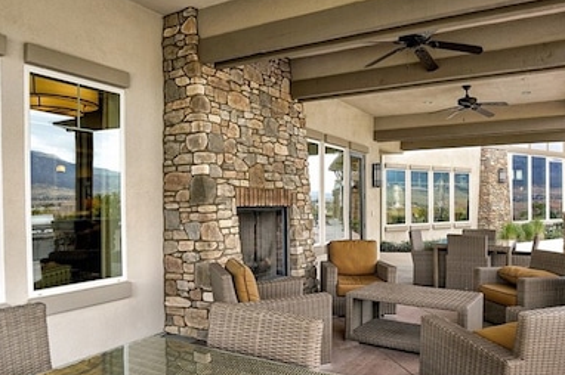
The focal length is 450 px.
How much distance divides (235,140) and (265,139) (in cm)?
65

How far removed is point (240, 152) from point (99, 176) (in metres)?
1.48

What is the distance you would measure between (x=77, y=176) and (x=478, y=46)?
4.12m

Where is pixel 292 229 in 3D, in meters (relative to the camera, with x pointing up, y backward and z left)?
(-0.59, -6.11, -0.15)

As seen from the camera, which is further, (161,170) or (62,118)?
(161,170)

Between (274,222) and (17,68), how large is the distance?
3.33 meters

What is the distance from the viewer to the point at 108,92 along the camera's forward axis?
4445 millimetres

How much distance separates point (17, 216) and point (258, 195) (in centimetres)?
244

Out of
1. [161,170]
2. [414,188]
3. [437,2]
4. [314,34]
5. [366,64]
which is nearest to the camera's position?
[437,2]

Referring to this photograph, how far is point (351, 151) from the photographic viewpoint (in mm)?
8879

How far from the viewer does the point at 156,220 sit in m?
4.76

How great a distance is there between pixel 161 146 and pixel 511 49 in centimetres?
407

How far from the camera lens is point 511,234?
12.6m

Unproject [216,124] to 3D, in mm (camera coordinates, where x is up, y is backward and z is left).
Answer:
(646, -4828, 666)

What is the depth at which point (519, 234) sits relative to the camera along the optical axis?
1278 cm

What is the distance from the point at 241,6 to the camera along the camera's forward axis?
174 inches

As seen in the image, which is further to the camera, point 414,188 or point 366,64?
point 414,188

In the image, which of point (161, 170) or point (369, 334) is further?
point (161, 170)

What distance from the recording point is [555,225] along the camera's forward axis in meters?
15.6

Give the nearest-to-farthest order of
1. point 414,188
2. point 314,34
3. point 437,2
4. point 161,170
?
point 437,2, point 314,34, point 161,170, point 414,188

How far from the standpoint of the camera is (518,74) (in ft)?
16.9

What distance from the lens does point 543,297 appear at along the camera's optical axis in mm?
3745

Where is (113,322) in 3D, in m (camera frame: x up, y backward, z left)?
(-1.25, -4.21, 1.53)
